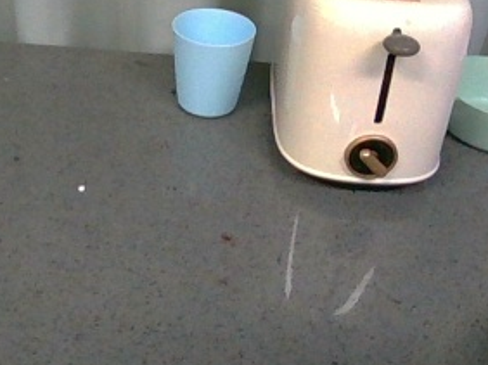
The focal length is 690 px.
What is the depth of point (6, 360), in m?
0.414
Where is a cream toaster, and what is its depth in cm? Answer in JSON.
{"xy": [367, 70], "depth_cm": 49.6}
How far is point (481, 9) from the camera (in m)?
0.692
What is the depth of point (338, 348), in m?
0.425
